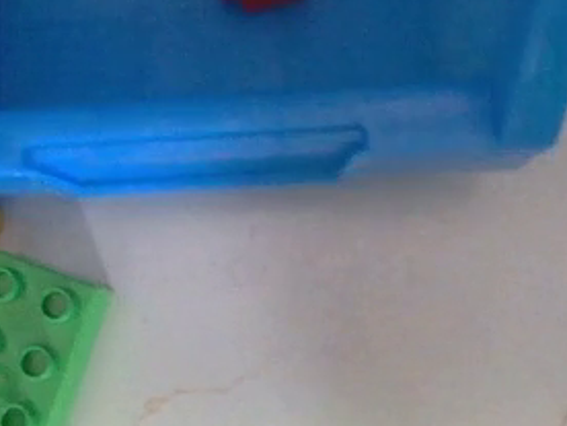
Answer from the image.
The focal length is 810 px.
Checking: how far is the green eight-stud brick at (15, 379) from my camera right now in mm? Number only. -> 205
Checking: how far is the spot at pixel (335, 136) from my camera right now in mm? Number only. -> 174
Checking: how far is the spot at pixel (426, 38) from my camera right now in mm? Number only. -> 229
